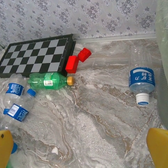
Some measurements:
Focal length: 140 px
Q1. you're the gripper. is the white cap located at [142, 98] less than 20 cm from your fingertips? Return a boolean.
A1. false

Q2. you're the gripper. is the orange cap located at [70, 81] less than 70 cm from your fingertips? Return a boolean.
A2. true

